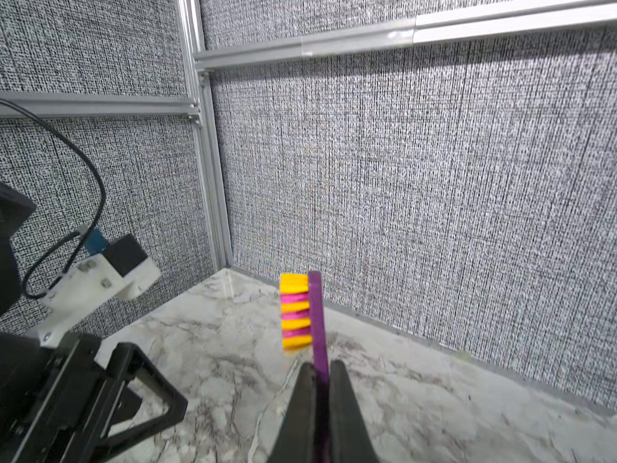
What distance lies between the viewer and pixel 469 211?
412 mm

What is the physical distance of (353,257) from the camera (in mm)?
562

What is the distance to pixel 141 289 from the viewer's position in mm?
243

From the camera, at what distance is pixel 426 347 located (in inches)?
19.22

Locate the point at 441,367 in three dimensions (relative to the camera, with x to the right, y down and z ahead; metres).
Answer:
(0.226, 0.214, 0.450)

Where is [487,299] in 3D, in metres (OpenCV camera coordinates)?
(0.293, 0.103, 0.427)

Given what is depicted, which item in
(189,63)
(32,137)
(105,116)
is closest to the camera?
(32,137)

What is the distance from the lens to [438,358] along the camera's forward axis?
0.467 metres

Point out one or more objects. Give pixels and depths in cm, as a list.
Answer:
- toothbrush (317, 326): 8.8 cm

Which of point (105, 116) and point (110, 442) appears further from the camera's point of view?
point (105, 116)

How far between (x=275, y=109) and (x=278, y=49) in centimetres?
11.0

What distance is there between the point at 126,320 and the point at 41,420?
50.9 cm

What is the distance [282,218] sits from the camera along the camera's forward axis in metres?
0.653

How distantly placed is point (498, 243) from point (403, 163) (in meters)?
0.189

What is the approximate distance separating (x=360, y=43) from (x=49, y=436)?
1.632ft

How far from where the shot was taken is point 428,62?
38.9 cm

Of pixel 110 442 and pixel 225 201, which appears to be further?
pixel 225 201

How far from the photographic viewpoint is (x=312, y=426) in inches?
2.66
